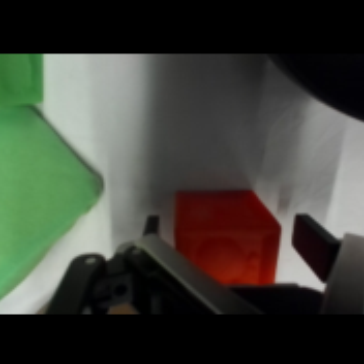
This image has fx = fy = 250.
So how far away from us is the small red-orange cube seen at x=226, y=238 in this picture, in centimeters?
13.5 cm
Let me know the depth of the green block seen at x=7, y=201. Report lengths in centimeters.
13.3 cm
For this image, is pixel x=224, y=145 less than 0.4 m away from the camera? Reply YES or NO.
YES
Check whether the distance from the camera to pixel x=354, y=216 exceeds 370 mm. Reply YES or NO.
NO
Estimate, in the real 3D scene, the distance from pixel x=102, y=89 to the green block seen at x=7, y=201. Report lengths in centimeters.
8.5 cm
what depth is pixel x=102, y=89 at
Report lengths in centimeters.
15.6 cm
